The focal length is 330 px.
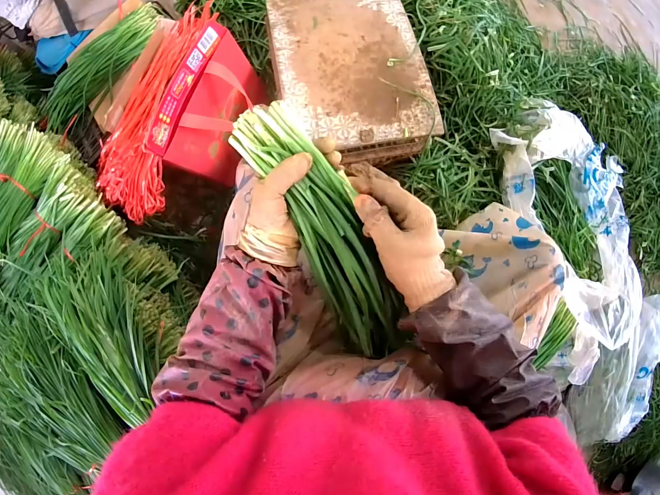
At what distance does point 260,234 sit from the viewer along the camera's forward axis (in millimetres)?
331

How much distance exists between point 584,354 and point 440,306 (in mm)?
620

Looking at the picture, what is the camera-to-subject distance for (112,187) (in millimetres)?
486

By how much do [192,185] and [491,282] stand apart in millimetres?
826

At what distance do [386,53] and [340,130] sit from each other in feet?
0.694

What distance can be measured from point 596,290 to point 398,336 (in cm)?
68.2

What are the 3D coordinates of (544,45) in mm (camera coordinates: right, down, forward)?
(799, -689, 815)

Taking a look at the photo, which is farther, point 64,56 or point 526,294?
point 64,56

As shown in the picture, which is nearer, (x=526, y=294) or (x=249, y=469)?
(x=249, y=469)

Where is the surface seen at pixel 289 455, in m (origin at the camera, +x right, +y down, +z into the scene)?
(-0.025, 0.156, 0.208)

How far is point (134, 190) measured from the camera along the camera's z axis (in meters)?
0.498

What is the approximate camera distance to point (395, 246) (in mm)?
300

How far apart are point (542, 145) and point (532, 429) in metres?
0.678

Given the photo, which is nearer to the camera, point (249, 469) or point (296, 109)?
point (249, 469)

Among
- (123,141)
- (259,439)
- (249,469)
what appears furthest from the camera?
(123,141)

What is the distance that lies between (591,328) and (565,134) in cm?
49.5

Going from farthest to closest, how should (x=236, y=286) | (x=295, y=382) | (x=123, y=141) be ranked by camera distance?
(x=123, y=141), (x=295, y=382), (x=236, y=286)

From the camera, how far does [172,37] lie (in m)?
0.482

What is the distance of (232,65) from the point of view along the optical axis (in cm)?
56.1

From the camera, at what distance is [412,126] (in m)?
0.617

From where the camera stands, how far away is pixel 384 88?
616 mm

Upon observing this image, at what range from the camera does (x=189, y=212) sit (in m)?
0.922

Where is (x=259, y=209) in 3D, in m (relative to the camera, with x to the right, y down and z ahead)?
(-0.070, -0.038, 0.320)
